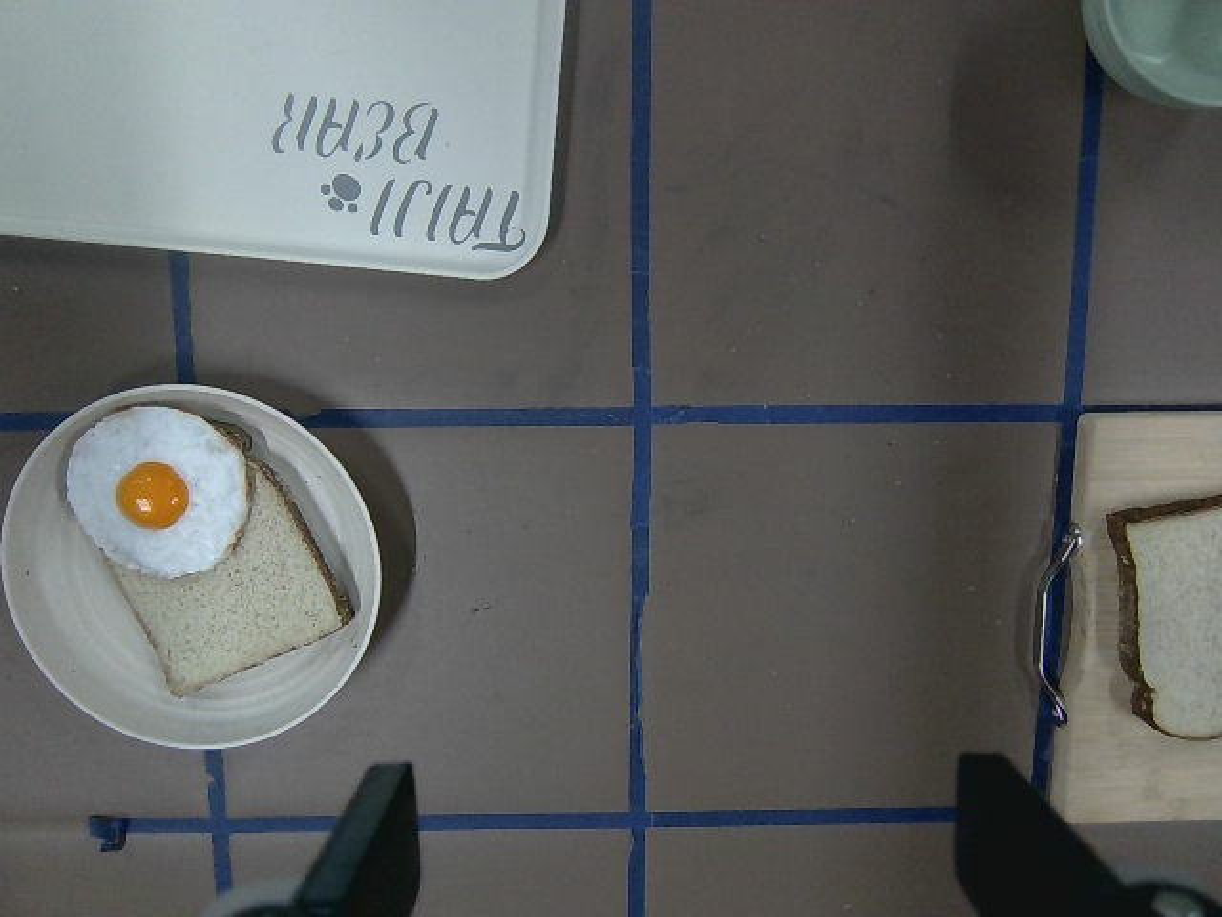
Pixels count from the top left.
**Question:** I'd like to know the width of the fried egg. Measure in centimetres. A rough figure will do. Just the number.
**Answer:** 9

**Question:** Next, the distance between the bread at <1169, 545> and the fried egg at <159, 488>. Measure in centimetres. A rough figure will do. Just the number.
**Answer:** 53

